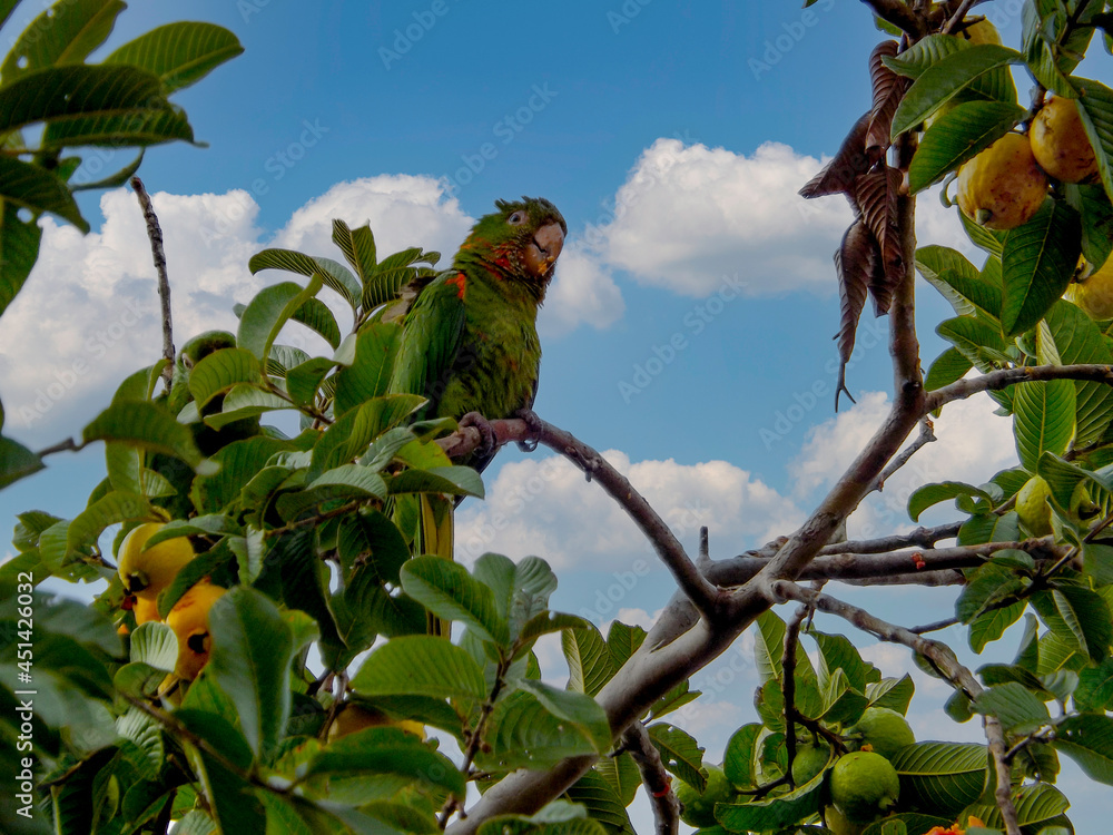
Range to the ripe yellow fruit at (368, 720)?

0.694 m

